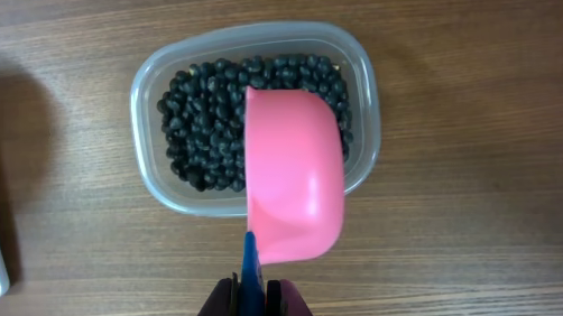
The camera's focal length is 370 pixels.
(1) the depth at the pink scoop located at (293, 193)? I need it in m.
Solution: around 0.123 m
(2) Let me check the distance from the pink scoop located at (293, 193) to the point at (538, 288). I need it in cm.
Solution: around 29.5 cm
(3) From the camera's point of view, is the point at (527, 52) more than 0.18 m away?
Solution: yes
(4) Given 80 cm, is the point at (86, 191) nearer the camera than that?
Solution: yes
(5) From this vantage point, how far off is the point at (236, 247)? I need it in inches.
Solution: around 12.4 in
